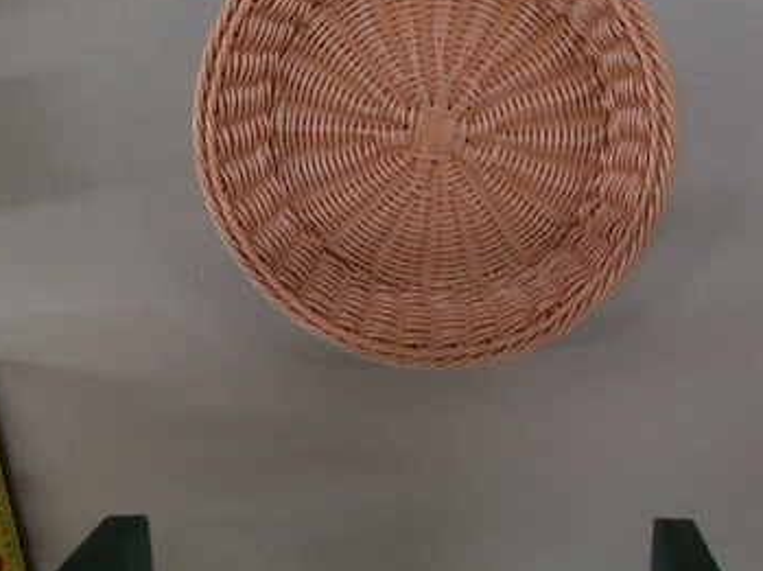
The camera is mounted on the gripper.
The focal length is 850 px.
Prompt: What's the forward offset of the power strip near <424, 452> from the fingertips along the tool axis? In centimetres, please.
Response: I can't answer that: there isn't a power strip in the photo.

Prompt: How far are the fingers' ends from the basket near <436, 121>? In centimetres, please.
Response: Looks like 41.4 cm.

